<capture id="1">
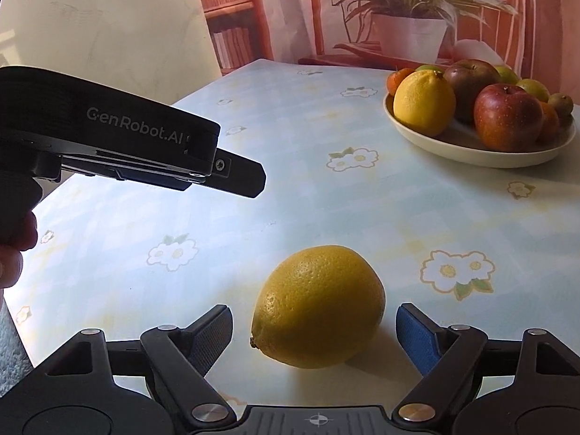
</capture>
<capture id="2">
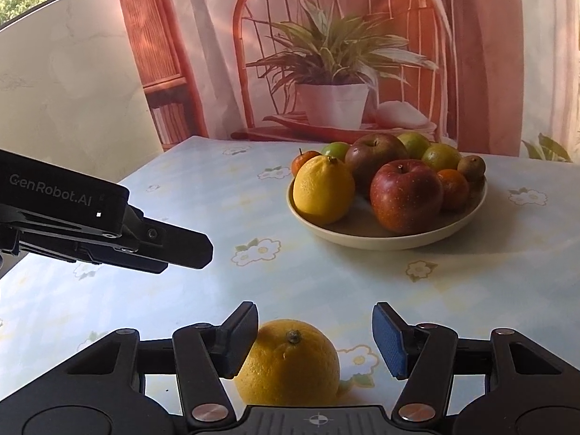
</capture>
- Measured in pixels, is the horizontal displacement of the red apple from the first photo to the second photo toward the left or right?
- left
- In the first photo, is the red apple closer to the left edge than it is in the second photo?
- no
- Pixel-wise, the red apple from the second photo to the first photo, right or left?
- right
